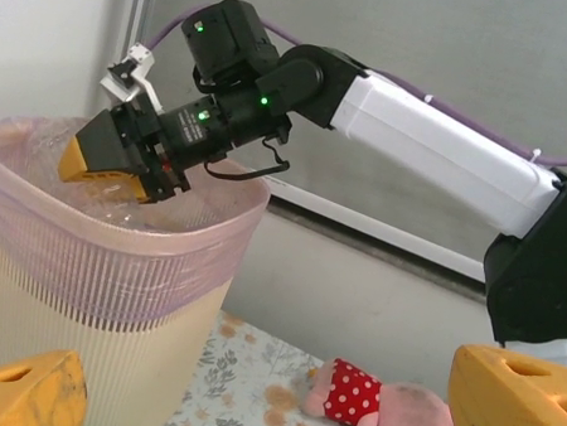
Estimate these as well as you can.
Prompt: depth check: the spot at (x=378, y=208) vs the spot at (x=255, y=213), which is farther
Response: The spot at (x=378, y=208)

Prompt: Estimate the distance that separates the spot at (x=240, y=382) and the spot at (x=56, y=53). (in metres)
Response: 0.560 metres

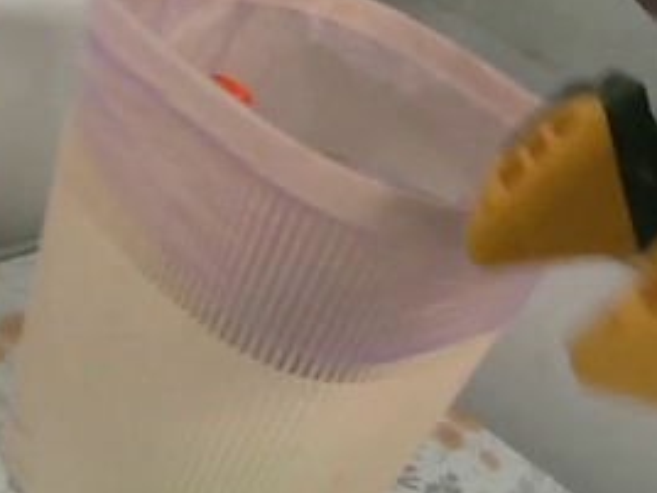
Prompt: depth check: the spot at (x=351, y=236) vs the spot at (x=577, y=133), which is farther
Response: The spot at (x=351, y=236)

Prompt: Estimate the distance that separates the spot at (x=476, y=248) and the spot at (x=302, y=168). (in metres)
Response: 0.087 metres

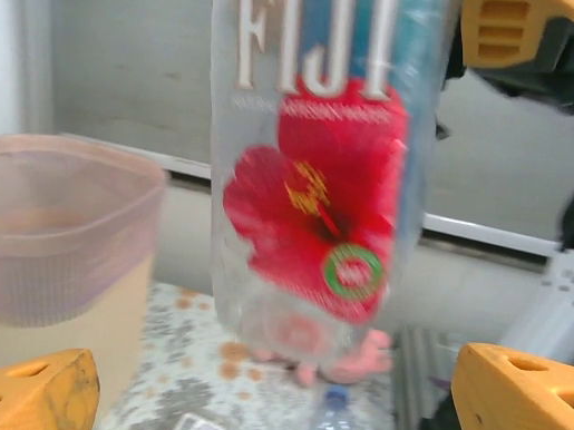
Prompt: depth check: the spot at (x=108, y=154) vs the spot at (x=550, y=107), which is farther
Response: The spot at (x=108, y=154)

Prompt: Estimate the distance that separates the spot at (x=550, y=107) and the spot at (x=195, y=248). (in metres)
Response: 0.760 metres

